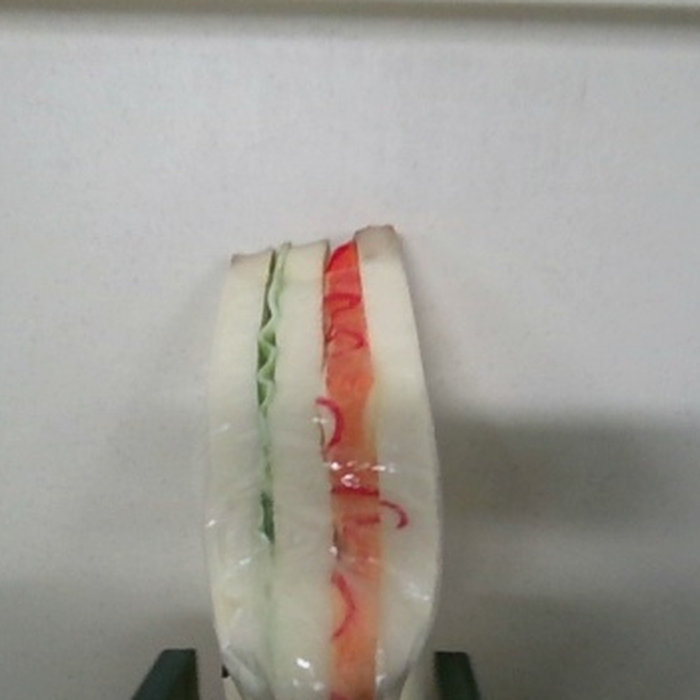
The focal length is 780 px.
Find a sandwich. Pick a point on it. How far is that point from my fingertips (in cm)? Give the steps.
Where the fingertips would meet: pixel (319, 686), depth ≈ 16.3 cm
Sandwich: pixel (326, 549), depth ≈ 15.1 cm
Ahead = object depth − fingertip depth = 15.1 − 16.3 = -1.2 cm
Right of the fingertips ≈ 0.2 cm
Down from the fingertips ≈ -3.1 cm
Total distance = √(ahead² + right² + down²) = √((-1.2)² + 0.2² + (-3.1)²) = 3.3 cm
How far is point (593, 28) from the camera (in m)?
0.20
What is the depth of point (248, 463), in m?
0.16
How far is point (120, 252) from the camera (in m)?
0.21
